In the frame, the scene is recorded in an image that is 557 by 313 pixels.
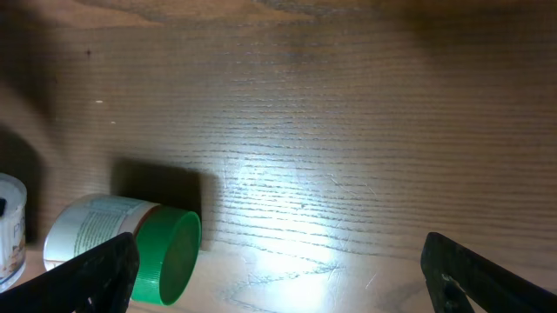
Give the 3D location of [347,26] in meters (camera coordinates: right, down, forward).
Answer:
(0.044, -0.079, 0.171)

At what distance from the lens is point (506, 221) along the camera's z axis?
0.192 metres

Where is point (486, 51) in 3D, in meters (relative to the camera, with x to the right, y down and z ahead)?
(0.123, -0.061, 0.164)

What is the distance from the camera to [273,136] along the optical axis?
0.200 m

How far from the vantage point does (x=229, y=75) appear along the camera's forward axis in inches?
7.55

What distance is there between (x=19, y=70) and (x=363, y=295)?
1.062ft

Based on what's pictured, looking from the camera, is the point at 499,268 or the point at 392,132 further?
the point at 392,132

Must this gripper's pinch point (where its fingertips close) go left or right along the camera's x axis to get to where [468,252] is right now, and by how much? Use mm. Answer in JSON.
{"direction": "right", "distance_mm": 51}

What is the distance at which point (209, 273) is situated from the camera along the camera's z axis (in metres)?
0.247

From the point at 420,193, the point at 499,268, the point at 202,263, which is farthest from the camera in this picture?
the point at 202,263

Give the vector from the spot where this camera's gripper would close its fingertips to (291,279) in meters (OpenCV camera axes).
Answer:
(0.013, 0.069, 0.140)

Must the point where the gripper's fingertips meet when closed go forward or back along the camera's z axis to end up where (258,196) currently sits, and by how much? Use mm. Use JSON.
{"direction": "forward", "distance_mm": 121}

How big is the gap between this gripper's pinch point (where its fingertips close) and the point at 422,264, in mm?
49

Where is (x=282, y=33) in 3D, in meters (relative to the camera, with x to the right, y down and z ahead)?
(0.004, -0.077, 0.178)

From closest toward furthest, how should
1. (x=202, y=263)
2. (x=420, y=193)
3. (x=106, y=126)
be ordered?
(x=420, y=193) → (x=106, y=126) → (x=202, y=263)

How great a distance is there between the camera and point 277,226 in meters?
0.222

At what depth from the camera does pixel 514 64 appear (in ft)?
0.537

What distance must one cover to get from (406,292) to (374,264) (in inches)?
1.40

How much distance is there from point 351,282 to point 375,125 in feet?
0.422

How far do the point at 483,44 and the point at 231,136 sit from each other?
0.166 metres

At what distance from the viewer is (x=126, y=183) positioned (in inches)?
9.12

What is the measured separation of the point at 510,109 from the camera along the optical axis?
171mm

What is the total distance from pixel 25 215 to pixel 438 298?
0.332m

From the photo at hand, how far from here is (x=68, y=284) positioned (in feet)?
0.229

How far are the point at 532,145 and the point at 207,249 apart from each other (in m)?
0.244

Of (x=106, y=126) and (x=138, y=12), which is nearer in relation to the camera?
(x=138, y=12)

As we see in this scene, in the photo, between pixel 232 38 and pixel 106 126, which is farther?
pixel 106 126
